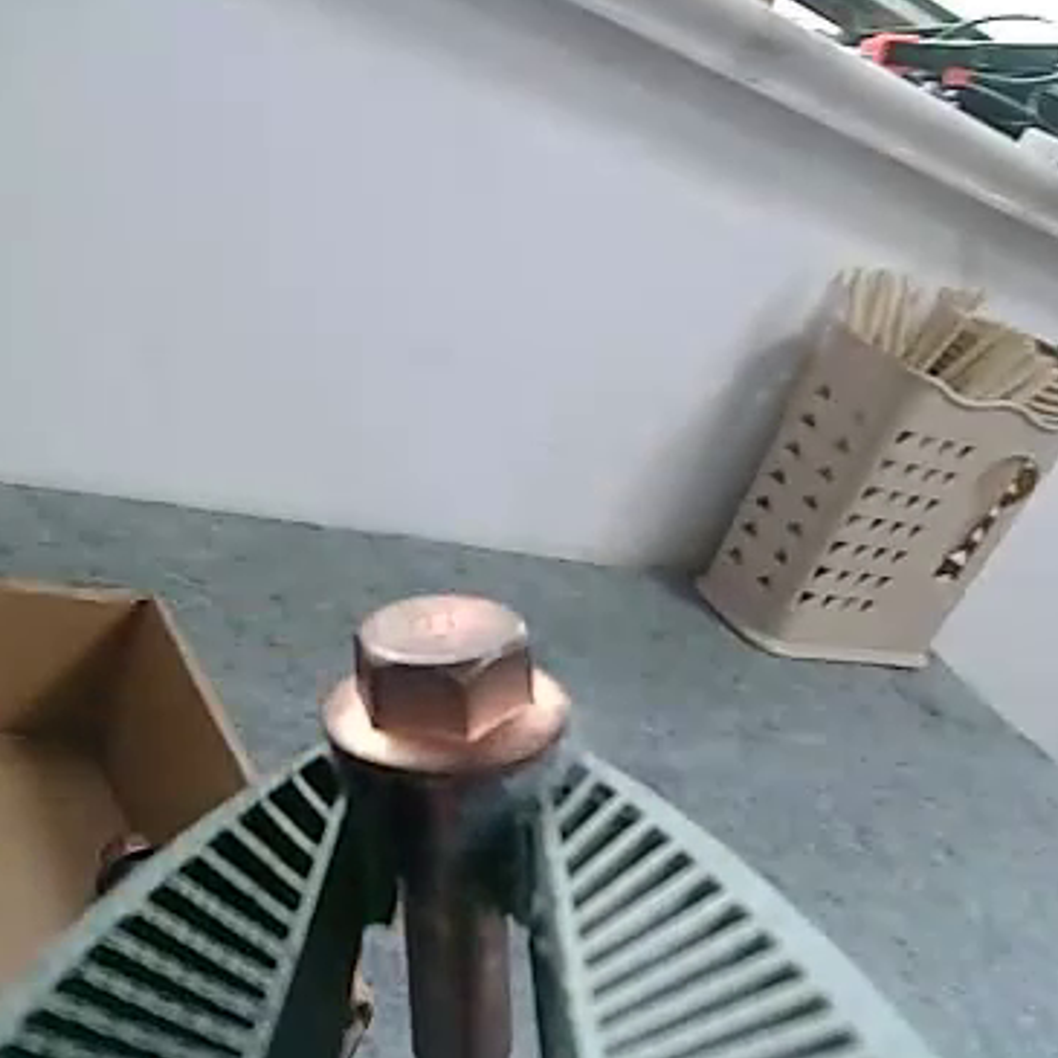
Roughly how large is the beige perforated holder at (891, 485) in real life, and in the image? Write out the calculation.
Physical size ≈ 15.2 cm
Edge pixels: (813, 656), (944, 390)
Size in the image = √((944 − 813)² + (656 − 390)²) = 297 px
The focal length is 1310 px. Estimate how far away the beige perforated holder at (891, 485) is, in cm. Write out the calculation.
Depth = focal length × physical size / size in the image = 1310 × 15.2 / 297 = 67.0 cm
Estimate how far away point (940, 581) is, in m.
0.698
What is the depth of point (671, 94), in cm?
53.7
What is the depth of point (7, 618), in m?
0.351
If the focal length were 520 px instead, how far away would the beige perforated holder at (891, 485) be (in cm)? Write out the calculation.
Depth = focal length × physical size / size in the image = 520 × 15.2 / 297 = 26.6 cm
